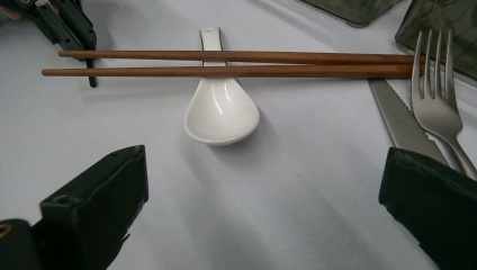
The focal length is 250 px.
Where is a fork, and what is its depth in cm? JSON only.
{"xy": [432, 97], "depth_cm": 14.3}
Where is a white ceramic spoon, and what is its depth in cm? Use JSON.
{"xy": [223, 115], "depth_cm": 14.3}
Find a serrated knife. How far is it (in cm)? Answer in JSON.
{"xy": [410, 137], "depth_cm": 13.1}
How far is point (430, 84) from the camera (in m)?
0.147
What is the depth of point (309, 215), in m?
0.117
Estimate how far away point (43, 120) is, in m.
0.175
